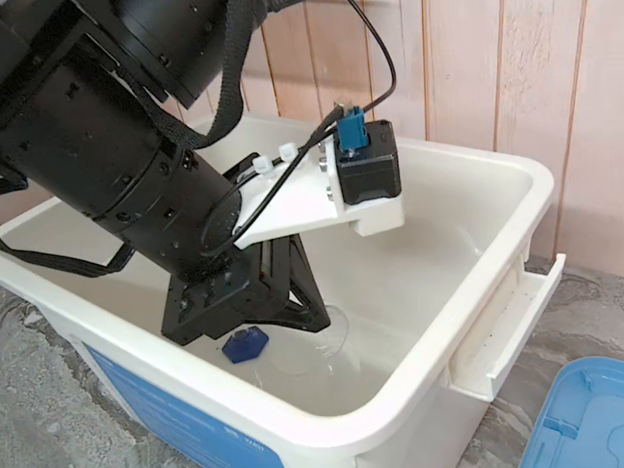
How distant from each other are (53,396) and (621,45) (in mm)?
568

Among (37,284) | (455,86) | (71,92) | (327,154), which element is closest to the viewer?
(71,92)

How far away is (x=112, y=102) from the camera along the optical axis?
0.813 ft

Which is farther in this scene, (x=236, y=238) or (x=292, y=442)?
(x=236, y=238)

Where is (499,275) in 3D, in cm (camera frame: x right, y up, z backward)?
(9.4, -2.0, -24.8)

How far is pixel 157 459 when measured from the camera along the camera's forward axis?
42.4 centimetres

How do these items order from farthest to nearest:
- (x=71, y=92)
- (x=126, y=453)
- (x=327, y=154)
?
(x=126, y=453) > (x=327, y=154) > (x=71, y=92)

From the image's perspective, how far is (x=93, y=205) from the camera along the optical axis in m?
0.253

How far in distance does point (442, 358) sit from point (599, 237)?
34.2 cm

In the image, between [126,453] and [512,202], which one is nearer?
[512,202]

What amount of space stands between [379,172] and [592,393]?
0.254 metres

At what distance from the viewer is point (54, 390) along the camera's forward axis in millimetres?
520

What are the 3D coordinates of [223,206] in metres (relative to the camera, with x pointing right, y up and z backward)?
(-0.043, 0.011, -0.281)

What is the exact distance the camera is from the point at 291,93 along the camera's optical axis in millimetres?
647

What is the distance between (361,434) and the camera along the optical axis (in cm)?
19.1

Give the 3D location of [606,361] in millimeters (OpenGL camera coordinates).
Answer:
(233, -94, -373)

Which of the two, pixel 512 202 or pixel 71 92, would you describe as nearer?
pixel 71 92

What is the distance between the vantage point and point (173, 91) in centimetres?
24.9

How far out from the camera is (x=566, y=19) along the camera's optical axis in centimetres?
41.5

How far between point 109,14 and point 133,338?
13.4 cm

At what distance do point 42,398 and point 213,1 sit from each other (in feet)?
1.357

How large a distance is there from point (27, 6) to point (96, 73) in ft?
0.113

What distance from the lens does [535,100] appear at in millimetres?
459
